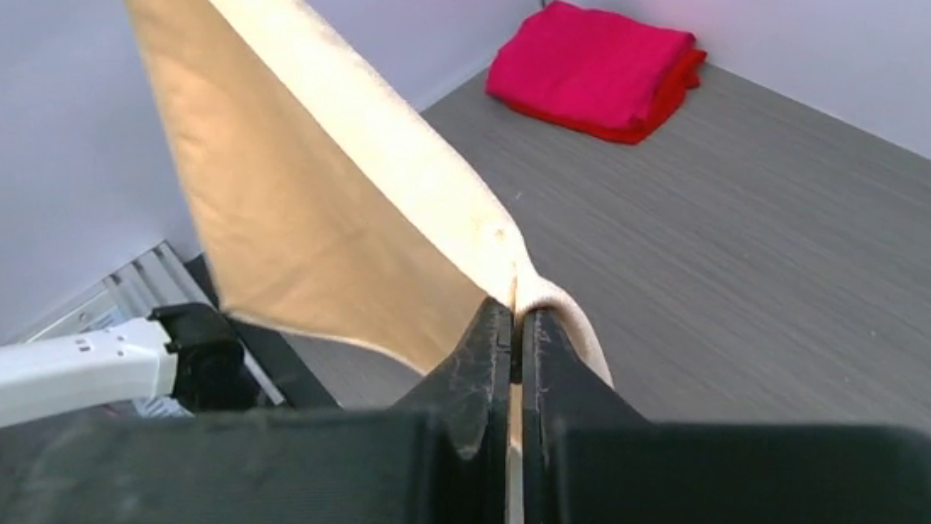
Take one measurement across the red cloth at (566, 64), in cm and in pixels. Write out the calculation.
True size ≈ 29.0 cm
Opposite edges: (502, 47), (684, 96)
Apparent size = √((684 - 502)² + (96 - 47)²) = 188 px
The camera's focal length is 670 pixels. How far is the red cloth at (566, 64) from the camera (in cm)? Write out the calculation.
Depth = focal length · true size / apparent size = 670 · 29.0 / 188 = 103.4 cm
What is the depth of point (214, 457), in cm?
3.4
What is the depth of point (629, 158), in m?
0.87
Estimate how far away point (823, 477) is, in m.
0.03
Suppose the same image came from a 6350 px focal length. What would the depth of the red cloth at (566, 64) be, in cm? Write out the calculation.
Depth = focal length · true size / apparent size = 6350 · 29.0 / 188 = 979.5 cm
